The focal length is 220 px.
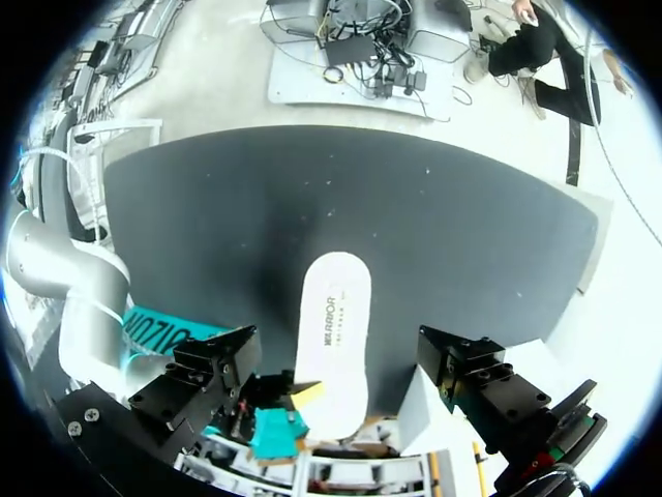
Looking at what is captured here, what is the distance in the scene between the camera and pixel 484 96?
2.368 feet

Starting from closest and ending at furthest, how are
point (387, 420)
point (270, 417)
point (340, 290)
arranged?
point (340, 290) → point (270, 417) → point (387, 420)

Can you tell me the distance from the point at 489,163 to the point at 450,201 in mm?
85

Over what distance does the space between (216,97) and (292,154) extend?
1.06m

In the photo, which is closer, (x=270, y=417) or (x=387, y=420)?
(x=270, y=417)

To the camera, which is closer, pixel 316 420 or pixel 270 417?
pixel 316 420

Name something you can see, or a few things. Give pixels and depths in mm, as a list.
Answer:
- white insole (333, 331): 208 mm

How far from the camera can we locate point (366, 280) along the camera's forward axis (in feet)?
0.69

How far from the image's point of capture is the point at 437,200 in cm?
25.7

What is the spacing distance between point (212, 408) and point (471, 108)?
1278mm

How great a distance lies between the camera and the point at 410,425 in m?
0.37

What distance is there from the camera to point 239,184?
0.27 meters

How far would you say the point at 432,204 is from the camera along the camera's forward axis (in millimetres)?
259

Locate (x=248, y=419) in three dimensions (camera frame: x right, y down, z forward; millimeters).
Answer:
(-109, 200, 193)

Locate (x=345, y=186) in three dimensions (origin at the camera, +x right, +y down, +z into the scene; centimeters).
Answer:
(1.0, -8.4, 26.0)

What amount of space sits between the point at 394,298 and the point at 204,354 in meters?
0.30

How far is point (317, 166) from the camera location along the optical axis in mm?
251

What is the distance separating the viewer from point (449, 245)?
28.1cm
